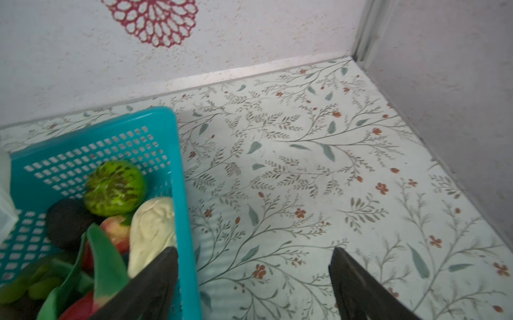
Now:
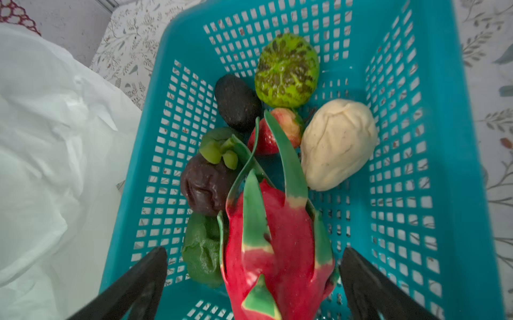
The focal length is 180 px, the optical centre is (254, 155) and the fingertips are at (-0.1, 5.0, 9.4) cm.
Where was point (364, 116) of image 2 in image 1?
[167, 206]
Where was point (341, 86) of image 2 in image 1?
[167, 185]
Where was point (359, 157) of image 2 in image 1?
[167, 236]
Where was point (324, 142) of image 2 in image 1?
[138, 235]
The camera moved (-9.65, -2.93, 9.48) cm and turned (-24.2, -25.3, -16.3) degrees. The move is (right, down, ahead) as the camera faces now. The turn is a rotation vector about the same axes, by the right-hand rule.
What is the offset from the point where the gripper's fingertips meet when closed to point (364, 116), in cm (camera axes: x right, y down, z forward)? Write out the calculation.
Same point in image 1: (167, 206)
Lens distortion: small
Corrected for the turn = (167, 206) rotated by (24.2, 25.3, 16.3) degrees = (254, 114)
Shift in x = 254 − 364 = -110 px
Pixels from centre = 254 − 254 = 0 px
Depth = (focal length × move right − pixels from centre × move ahead) / shift = (180 × (-9.65) − 0 × 9.48) / (-110) = (-1737 − 0) / (-110) = -1737 / (-110) = 15.8 cm
Right of the camera ≈ 9.7 cm
Down from the camera ≈ -3.2 cm
Offset = (right, down, depth) − fingertips = (9.7, -3.2, 15.8) − (-0.1, 5.0, 9.4) = (9.8, -8.2, 6.4) cm
Between the fingers? no
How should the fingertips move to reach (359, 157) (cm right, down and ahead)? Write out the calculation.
Same point in image 1: (167, 236)
Lens distortion: small
Corrected for the turn = (167, 236) rotated by (24.2, 25.3, 16.3) degrees = (249, 139)
Shift in x = 249 − 359 = -110 px
Pixels from centre = 249 − 254 = -5 px
Depth = (focal length × move right − pixels from centre × move ahead) / shift = (180 × (-9.65) − (-5) × 9.48) / (-110) = (-1737 − (-47.4)) / (-110) = -1689.6 / (-110) = 15.4 cm
Right of the camera = (x − centre x) × depth / focal length = (359 − 254) × 15.4 / 180 = 9.0 cm
Down from the camera = (y − centre y) × depth / focal length = (157 − 155) × 15.4 / 180 = 0.2 cm
Offset = (right, down, depth) − fingertips = (9.0, 0.2, 15.4) − (-0.1, 5.0, 9.4) = (9.1, -4.8, 6.0) cm
Between the fingers? no
